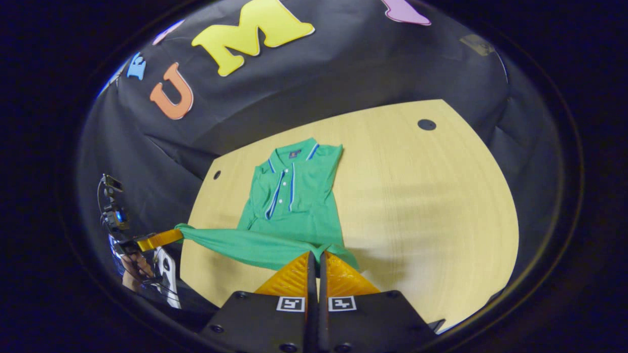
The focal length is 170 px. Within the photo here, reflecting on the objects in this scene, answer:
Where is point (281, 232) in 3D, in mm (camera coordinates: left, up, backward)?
(73, -141, -337)

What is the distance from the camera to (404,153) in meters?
0.324

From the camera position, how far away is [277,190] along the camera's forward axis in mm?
415

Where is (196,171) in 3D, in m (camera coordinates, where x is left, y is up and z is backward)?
(0.815, 0.048, -0.920)

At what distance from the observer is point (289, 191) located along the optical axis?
39.7cm

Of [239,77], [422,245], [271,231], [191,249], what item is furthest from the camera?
[191,249]

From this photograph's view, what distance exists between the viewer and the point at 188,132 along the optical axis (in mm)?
605

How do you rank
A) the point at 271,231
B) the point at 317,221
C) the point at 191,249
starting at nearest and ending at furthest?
the point at 317,221
the point at 271,231
the point at 191,249

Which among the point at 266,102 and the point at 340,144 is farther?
the point at 266,102

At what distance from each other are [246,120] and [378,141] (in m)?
0.494

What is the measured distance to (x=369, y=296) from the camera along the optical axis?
5.9 centimetres

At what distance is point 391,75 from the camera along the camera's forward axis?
1.153 feet

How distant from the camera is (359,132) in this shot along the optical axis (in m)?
0.434

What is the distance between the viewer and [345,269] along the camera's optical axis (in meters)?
0.101

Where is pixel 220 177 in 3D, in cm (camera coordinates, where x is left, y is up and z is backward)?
(41.5, -0.2, -64.0)

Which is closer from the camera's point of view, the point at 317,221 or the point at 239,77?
the point at 317,221

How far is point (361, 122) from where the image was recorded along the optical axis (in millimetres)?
460

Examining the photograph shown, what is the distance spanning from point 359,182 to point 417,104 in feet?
1.255

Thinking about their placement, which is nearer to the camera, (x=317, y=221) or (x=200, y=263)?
(x=317, y=221)

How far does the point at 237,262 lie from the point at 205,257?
0.188 meters

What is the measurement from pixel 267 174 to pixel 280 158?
77 mm

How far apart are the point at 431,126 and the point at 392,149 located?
152mm

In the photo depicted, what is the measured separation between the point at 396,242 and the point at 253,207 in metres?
0.353
